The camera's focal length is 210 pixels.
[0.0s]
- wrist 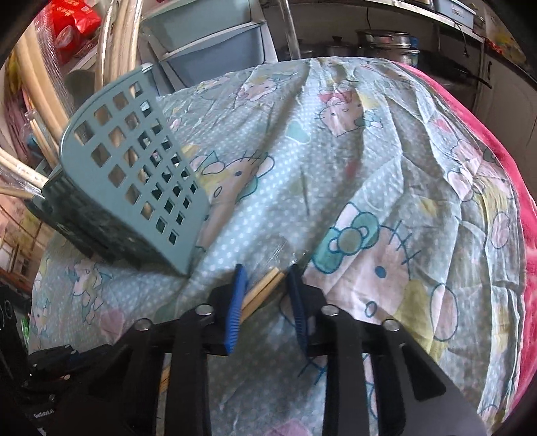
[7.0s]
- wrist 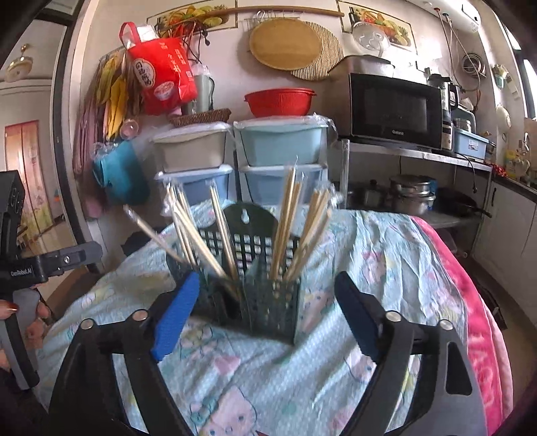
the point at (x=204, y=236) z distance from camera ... 30 cm
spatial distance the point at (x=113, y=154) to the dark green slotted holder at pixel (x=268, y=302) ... 102 cm
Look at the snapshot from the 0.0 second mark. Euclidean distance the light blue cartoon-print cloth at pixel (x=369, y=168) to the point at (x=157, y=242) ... 15 cm
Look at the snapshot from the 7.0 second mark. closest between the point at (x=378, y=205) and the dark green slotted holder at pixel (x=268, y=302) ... the dark green slotted holder at pixel (x=268, y=302)
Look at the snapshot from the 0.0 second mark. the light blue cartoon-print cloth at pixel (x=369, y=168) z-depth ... 14 cm
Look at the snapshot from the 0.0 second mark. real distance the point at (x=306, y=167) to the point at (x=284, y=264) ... 8 cm
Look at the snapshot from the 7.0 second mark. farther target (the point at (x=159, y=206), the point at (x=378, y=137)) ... the point at (x=159, y=206)
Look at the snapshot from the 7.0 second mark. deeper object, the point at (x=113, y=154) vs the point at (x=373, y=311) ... the point at (x=113, y=154)
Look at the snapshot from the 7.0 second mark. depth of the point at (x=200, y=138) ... 69 cm
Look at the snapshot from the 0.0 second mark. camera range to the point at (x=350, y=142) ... 16 cm
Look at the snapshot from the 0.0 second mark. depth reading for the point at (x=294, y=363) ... 9 cm
